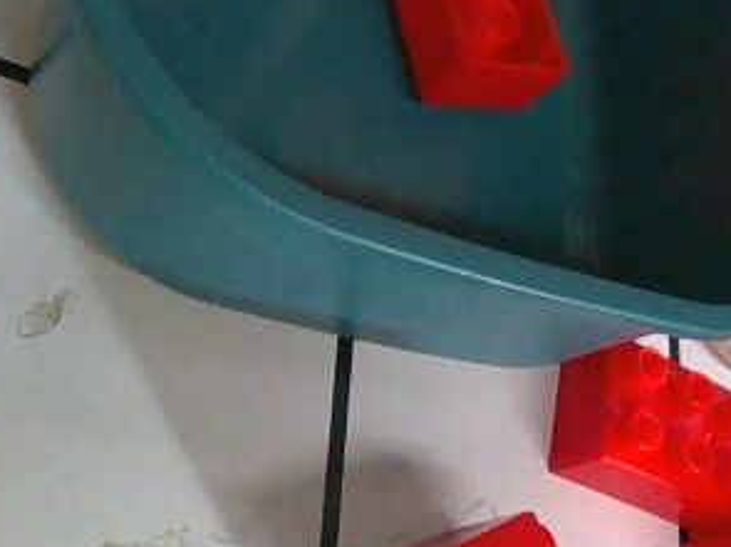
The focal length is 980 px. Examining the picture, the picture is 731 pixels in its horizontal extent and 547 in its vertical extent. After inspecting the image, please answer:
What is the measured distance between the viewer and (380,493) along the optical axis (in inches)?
7.93

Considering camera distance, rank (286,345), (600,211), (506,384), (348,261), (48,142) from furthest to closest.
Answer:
(600,211) → (506,384) → (286,345) → (48,142) → (348,261)

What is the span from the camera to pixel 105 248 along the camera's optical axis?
0.190m

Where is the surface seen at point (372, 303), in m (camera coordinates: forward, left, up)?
(0.175, -0.001, -0.005)

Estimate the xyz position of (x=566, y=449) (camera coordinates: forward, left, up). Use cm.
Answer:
(22.4, -4.7, -4.1)

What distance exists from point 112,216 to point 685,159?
139 millimetres

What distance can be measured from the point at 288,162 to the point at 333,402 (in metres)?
0.054

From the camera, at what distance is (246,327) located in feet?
0.656

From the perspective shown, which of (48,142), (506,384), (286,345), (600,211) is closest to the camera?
(48,142)

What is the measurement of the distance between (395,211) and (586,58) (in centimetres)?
8.6

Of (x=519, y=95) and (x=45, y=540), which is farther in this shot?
(x=519, y=95)

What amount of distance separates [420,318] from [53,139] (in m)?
0.072

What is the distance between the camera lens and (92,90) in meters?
0.143

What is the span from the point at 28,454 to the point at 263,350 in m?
0.051

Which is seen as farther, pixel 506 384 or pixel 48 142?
pixel 506 384

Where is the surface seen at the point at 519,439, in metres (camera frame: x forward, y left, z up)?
(0.225, -0.036, -0.039)

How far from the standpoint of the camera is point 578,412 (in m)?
0.225

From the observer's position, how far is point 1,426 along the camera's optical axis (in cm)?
16.9

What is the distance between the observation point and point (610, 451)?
0.698ft

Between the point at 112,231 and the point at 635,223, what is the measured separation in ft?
0.428

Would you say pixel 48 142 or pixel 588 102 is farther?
pixel 588 102

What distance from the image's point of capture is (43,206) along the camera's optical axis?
188 mm

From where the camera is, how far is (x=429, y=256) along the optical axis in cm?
14.4
